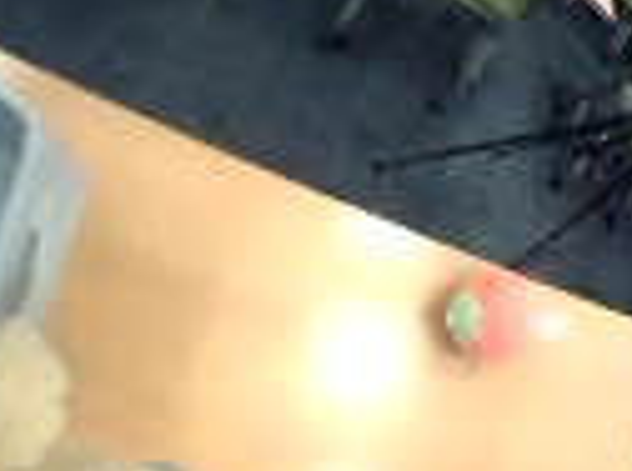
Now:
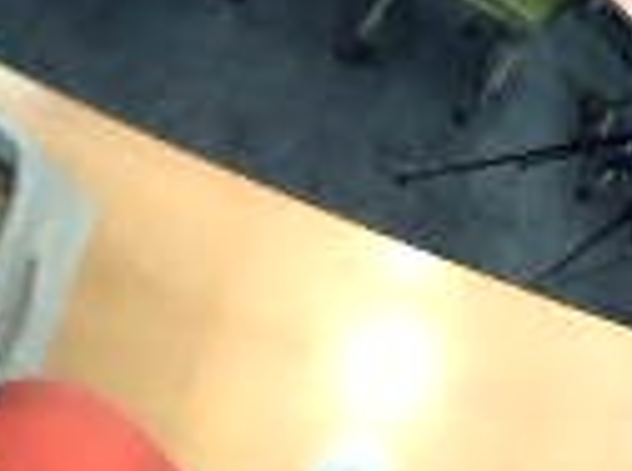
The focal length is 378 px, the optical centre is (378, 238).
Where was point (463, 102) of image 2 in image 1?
[439, 91]
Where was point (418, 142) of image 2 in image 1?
[395, 130]
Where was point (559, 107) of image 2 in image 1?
[531, 98]
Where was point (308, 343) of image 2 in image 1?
[301, 318]
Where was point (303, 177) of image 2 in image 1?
[282, 163]
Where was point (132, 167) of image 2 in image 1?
[128, 148]
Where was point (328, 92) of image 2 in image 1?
[307, 80]
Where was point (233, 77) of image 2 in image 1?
[212, 64]
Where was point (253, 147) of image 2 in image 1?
[233, 133]
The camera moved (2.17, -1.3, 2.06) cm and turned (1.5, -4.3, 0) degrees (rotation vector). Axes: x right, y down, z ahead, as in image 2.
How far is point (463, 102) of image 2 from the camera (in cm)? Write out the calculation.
In image 1: (439, 91)
Lens distortion: too large to triangulate
Estimated depth ≈ 153.4 cm
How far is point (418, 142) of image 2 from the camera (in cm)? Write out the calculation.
In image 1: (395, 130)
Lens distortion: small
With the camera's turn undone = (395, 130) rotated by (-1.5, 4.3, 0) degrees = (423, 140)
Disparity in x = 423 - 418 = 5 px, too small to triangulate
Estimated depth ≈ 143.3 cm
